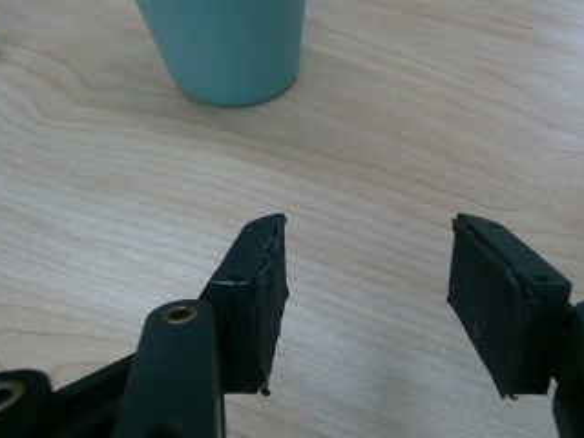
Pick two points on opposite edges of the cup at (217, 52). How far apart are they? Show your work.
Physical span ~ 6.5 cm
Edges: (161, 52), (300, 52)
Span in pixels = 300 - 161 = 139 px
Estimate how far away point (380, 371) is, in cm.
13.8
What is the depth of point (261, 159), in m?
0.185
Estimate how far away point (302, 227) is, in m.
0.167
